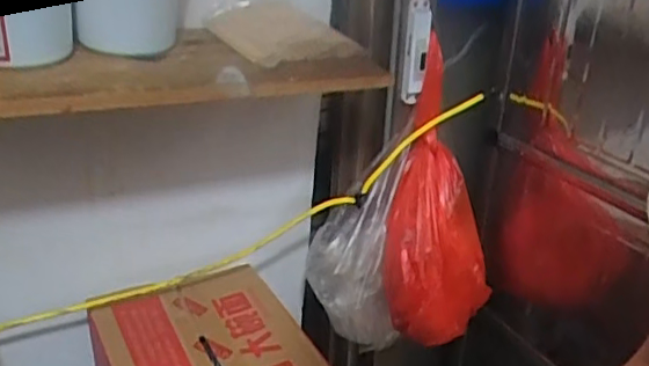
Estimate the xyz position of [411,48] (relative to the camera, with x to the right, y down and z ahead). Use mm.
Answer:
(120, -185, 927)

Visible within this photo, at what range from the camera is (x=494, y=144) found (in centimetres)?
103.1

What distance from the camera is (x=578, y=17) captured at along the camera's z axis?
97.6cm

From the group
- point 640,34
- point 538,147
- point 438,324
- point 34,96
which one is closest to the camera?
point 34,96

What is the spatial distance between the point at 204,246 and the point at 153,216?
137 mm

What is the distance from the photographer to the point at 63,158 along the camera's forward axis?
74.9cm

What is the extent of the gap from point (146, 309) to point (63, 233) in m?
0.154

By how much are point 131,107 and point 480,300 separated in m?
0.597

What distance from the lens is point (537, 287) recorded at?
0.994m

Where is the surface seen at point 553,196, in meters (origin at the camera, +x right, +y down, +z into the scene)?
(0.349, 0.020, 1.033)

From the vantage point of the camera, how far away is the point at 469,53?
1.012 m

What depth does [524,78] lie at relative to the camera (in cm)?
97.0

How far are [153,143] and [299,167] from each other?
285mm

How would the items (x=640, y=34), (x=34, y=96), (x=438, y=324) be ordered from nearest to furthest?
(x=34, y=96), (x=640, y=34), (x=438, y=324)

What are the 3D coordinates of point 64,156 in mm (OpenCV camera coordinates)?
(-287, -29, 747)

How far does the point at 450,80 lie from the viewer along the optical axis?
0.998m

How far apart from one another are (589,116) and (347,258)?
367 millimetres

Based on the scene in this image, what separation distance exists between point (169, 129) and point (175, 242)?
0.336 meters

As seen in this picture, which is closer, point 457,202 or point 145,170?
point 145,170

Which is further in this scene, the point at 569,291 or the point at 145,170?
the point at 569,291

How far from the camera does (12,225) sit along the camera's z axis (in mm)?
856

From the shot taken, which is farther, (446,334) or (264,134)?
(446,334)

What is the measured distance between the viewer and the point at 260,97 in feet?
2.391
